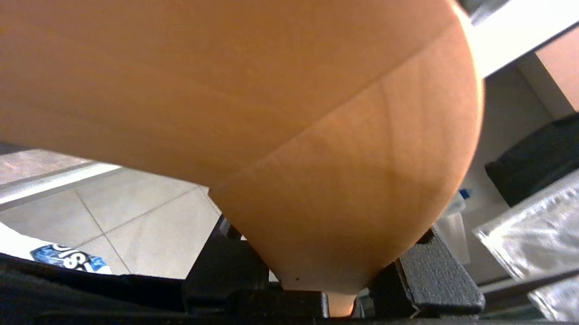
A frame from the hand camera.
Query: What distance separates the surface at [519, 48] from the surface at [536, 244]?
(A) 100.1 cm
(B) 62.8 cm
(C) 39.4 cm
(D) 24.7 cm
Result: (B) 62.8 cm
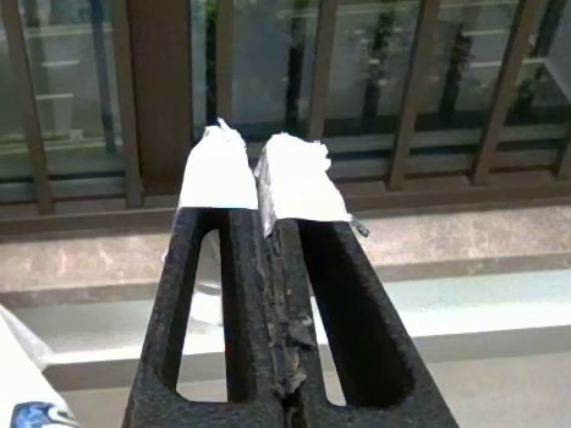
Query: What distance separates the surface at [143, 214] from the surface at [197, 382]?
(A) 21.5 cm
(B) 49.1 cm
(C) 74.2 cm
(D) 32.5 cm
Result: (D) 32.5 cm
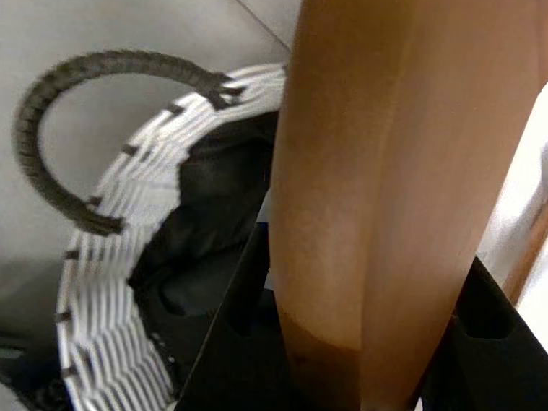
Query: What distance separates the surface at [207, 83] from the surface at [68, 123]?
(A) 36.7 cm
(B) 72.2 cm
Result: (A) 36.7 cm
